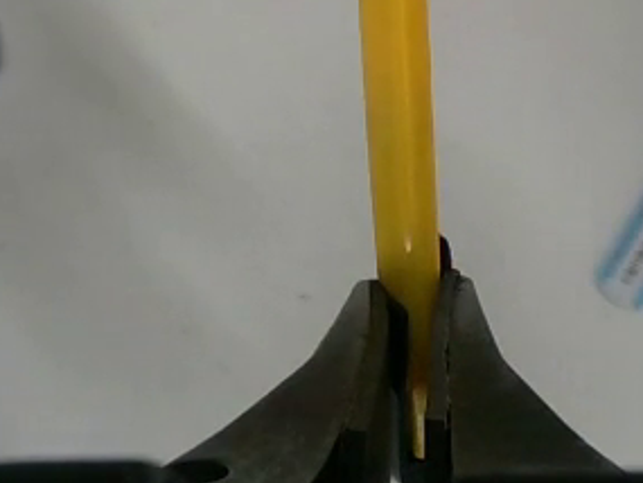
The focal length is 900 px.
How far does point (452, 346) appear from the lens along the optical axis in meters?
0.109

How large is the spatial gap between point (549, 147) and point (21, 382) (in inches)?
10.14

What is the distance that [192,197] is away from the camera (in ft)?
1.233

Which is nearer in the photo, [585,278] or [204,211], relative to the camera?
[585,278]

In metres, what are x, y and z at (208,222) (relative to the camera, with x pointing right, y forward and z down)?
(-0.044, 0.371, -0.008)

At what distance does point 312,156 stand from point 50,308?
0.474 feet

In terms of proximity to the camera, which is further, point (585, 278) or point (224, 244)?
point (224, 244)

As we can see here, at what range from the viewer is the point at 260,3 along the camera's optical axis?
36.4 centimetres

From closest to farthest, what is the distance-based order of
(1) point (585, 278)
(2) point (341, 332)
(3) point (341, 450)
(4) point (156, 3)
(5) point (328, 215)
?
(3) point (341, 450) < (2) point (341, 332) < (1) point (585, 278) < (5) point (328, 215) < (4) point (156, 3)

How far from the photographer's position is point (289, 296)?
1.147 feet

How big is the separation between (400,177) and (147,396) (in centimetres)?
26.9

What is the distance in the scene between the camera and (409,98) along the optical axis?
0.431 ft

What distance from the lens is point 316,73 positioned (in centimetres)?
34.8

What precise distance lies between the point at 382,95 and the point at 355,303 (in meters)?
0.031

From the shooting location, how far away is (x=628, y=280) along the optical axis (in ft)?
0.899

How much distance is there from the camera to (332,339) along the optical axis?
0.380ft

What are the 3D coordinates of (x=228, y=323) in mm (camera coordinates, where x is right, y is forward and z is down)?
(-35, 363, 32)

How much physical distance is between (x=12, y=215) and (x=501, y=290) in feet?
0.778

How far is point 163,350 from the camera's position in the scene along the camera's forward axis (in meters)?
0.379

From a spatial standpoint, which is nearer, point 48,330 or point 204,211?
point 204,211

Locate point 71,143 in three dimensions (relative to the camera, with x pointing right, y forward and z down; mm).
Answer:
(-109, 412, -44)

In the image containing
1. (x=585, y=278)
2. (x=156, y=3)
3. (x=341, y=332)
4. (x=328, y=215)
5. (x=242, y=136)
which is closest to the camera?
(x=341, y=332)

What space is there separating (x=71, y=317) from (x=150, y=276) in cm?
4.6
